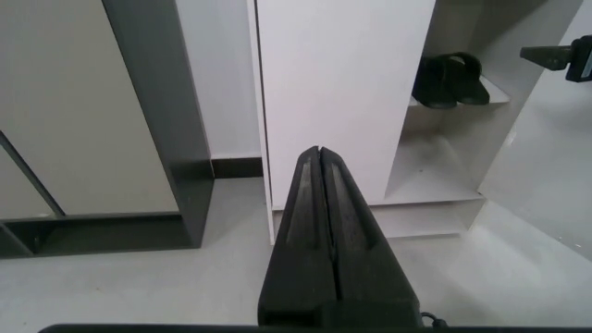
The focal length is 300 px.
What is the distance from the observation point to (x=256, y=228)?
2.552 feet

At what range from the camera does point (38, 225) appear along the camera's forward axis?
0.69 meters

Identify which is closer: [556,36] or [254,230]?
[556,36]

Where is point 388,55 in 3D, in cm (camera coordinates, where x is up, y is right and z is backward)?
(17.3, 14.1, -45.2)

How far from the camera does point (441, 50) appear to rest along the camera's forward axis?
71.4 cm

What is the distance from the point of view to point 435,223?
757 mm

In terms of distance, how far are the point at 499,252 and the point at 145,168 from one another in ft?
2.68

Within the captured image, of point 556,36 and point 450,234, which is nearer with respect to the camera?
point 556,36

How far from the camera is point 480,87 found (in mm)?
577

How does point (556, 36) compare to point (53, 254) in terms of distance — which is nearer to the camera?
point (556, 36)

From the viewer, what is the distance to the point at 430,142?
0.80 metres

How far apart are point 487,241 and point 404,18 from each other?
0.60m

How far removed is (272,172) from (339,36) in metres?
0.27

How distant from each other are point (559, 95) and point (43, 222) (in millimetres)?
1072

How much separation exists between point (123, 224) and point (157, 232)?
9.5 cm

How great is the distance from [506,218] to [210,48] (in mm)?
866

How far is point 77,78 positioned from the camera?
1.452 feet

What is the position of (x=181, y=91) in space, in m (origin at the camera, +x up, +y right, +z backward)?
(0.175, -0.247, -0.656)

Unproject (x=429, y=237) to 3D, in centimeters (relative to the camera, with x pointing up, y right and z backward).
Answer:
(-16.7, 33.9, -76.0)

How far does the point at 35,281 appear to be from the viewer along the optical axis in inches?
26.36

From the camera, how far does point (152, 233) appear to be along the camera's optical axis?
741 mm
